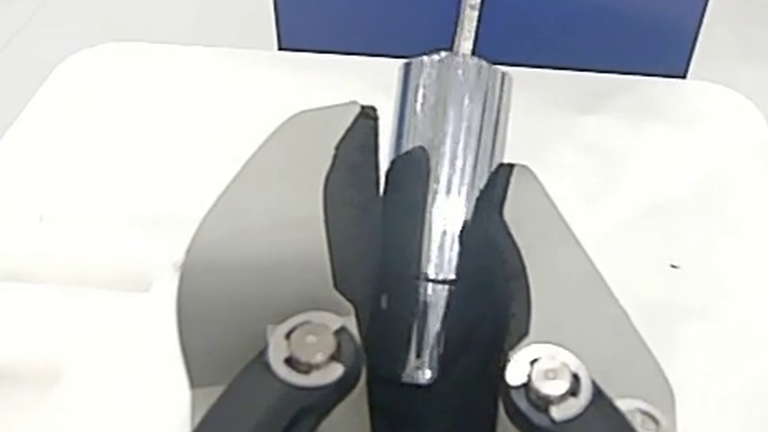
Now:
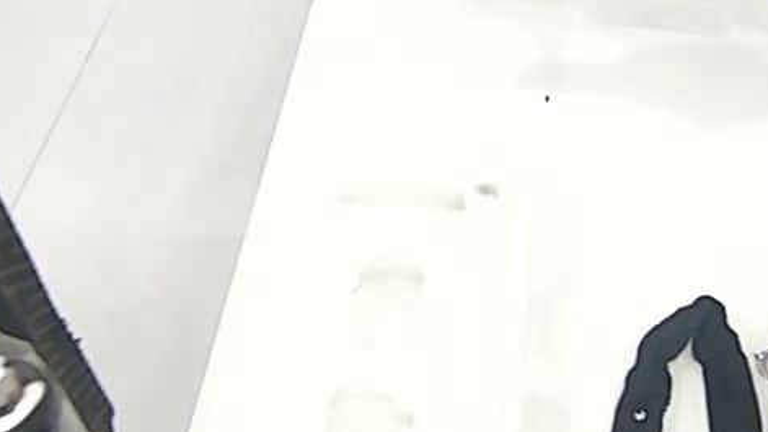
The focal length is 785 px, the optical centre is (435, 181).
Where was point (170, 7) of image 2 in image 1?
[4, 122]
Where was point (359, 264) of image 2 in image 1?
out of view
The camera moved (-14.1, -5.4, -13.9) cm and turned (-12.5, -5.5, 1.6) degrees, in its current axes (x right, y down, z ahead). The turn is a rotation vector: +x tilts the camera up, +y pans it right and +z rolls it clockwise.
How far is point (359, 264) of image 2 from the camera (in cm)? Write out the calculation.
In image 1: out of view, so can't triangulate
Estimated depth ≈ 57.2 cm
